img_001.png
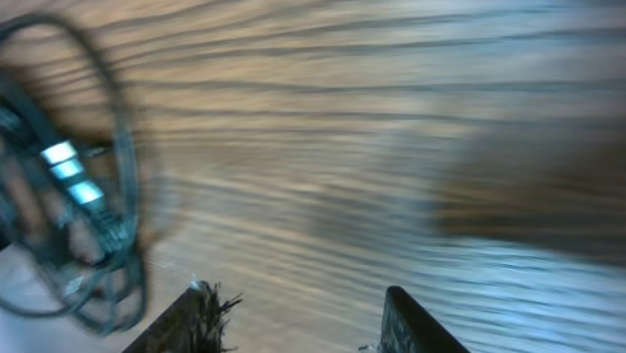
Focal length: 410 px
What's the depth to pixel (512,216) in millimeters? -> ~96 millimeters
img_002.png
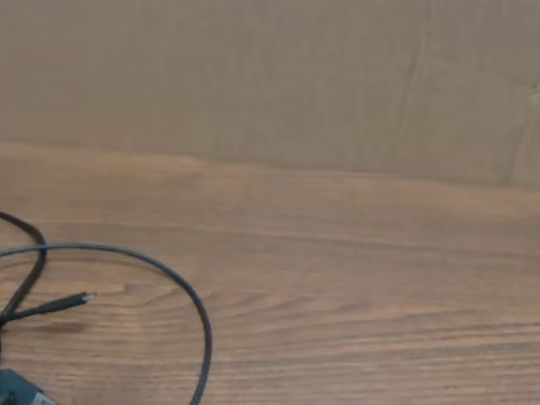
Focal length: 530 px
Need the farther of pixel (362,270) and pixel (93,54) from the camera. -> pixel (93,54)
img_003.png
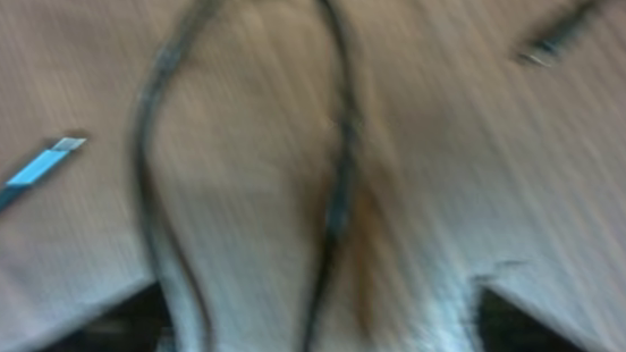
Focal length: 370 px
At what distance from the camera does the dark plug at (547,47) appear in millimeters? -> ~151 millimeters
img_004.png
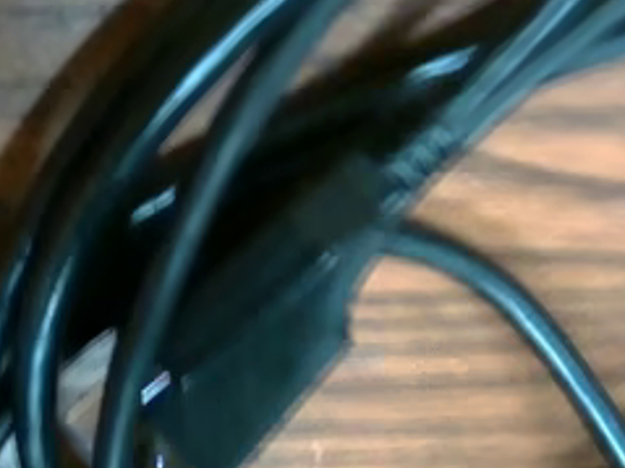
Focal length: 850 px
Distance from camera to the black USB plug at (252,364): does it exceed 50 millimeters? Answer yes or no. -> yes
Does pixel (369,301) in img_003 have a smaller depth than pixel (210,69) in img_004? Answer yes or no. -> no
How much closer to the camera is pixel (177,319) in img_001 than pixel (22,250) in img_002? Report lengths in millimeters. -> 345 millimeters
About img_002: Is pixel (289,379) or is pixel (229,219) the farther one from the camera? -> pixel (229,219)
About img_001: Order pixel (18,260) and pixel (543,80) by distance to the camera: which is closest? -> pixel (543,80)
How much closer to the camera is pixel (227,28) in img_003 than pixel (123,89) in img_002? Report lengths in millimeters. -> 422 millimeters
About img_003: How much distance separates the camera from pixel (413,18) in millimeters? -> ~156 millimeters
